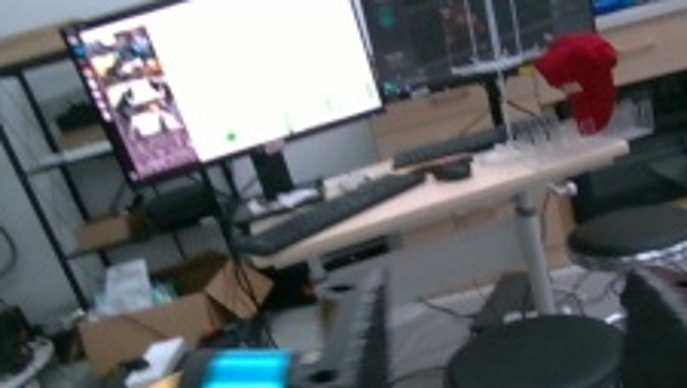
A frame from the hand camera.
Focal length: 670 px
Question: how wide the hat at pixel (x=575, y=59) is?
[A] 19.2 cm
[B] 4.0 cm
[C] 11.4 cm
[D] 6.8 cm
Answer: C

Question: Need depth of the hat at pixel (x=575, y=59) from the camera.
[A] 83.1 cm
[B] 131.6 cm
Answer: B

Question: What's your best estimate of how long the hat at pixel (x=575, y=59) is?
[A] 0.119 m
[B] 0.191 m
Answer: B

